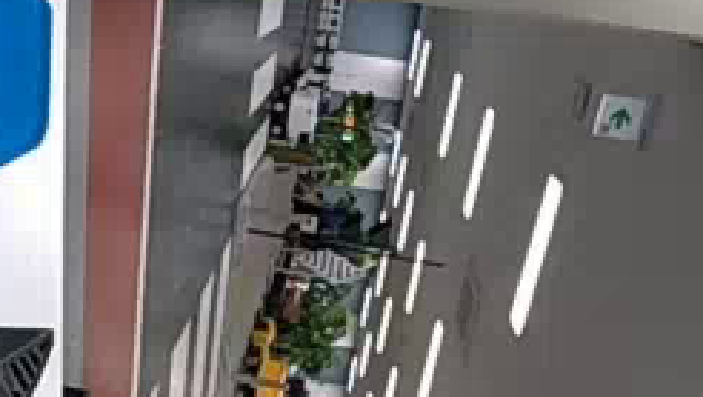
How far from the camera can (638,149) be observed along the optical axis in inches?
139.85

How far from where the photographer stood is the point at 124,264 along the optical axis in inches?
141.66

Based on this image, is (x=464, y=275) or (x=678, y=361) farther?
(x=464, y=275)

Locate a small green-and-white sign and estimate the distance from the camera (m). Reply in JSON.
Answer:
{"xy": [621, 118], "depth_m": 3.413}

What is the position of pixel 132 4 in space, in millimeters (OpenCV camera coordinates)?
(-1145, -1020, 3078)

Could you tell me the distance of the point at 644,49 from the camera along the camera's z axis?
3.622m

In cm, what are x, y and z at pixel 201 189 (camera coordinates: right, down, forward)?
(-129.6, -7.5, 522.2)

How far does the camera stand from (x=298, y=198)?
35.229ft

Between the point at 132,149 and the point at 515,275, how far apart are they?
3.370 metres

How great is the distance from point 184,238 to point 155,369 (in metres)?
1.015

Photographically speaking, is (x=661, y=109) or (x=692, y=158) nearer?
(x=692, y=158)

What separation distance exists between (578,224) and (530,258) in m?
0.734

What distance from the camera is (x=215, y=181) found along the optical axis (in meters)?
5.735

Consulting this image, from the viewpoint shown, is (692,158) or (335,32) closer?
(692,158)

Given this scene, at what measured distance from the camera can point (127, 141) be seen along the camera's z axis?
3.316m

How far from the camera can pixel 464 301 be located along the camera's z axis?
6.876 meters

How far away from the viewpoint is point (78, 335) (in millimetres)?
2817

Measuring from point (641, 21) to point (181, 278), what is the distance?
12.373 feet
